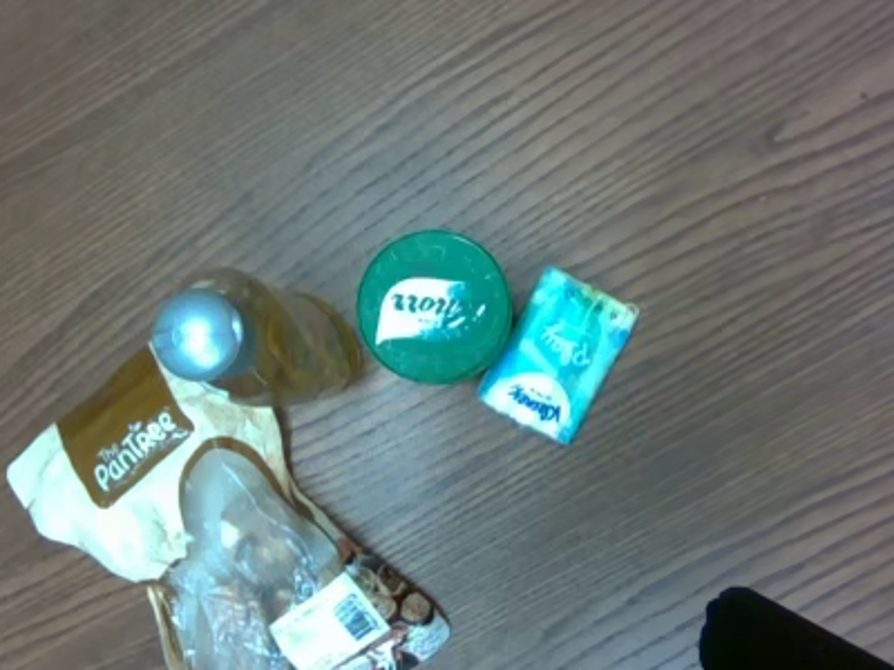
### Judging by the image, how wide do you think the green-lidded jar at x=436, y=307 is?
around 63 mm

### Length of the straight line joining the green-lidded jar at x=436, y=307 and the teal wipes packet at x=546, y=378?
around 85 mm

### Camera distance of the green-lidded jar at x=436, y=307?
around 299 mm

